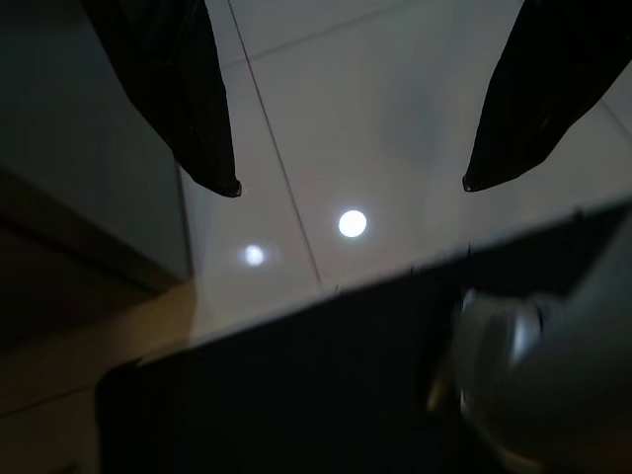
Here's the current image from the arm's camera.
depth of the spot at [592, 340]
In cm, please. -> Looks like 9.1 centimetres.
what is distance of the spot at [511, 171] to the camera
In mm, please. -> Looks like 97 millimetres.
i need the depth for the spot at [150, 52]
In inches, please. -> Somewhere near 2.6 inches.
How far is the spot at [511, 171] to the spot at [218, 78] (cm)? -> My estimate is 7.4 centimetres.
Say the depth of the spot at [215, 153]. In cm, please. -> Somewhere near 8.9 centimetres.
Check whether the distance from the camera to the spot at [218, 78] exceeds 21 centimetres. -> no
